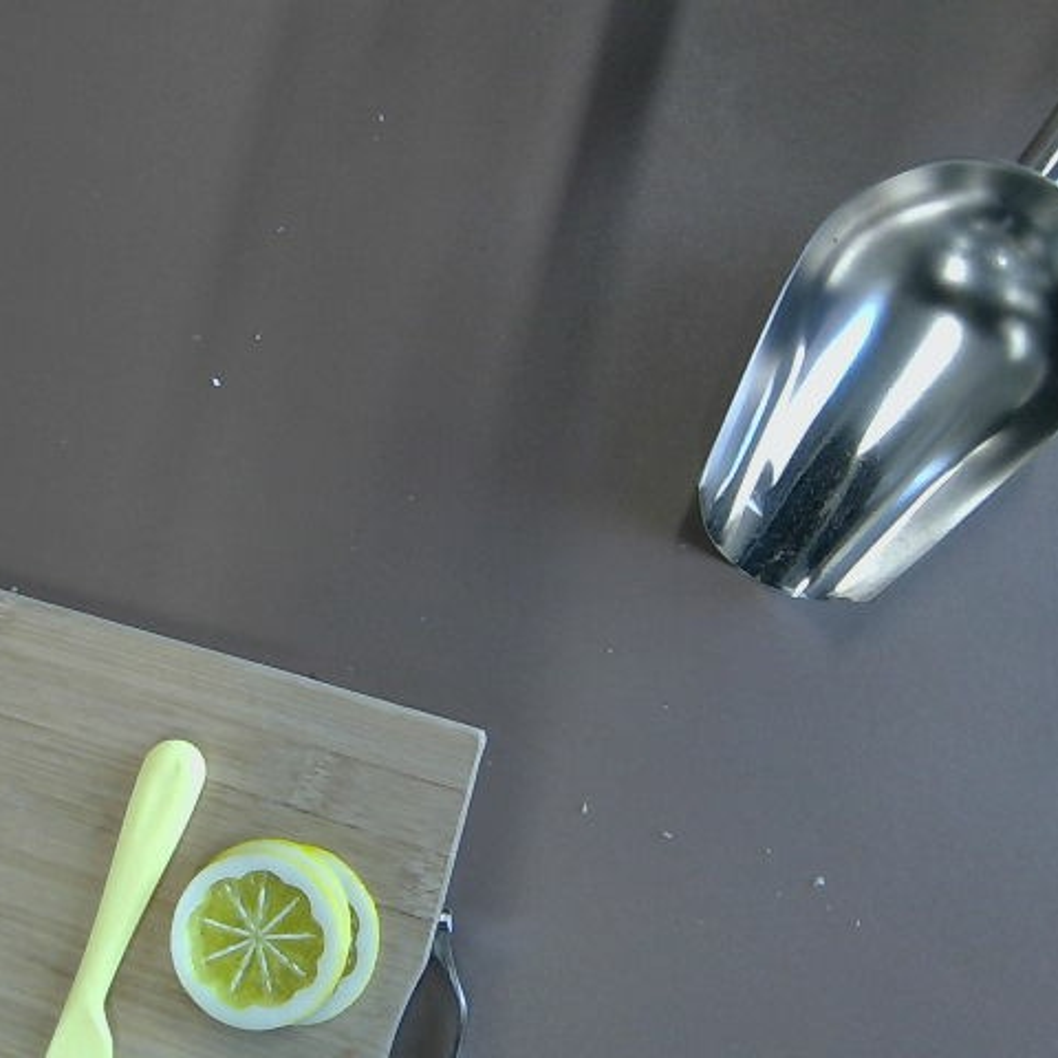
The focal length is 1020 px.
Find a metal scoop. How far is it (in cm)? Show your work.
Pixel: (935, 336)
Edge pixels: (831, 215), (1051, 435)
Size in pixels = sqrt((1051 - 831)^2 + (435 - 215)^2) = 311 px
Actual size ≈ 9.7 cm
Distance = focal length * actual size / size in pixels = 1020 * 9.7 / 311 = 31.8 cm
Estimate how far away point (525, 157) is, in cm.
38.3
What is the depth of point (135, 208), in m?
0.40
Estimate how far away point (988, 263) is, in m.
0.32
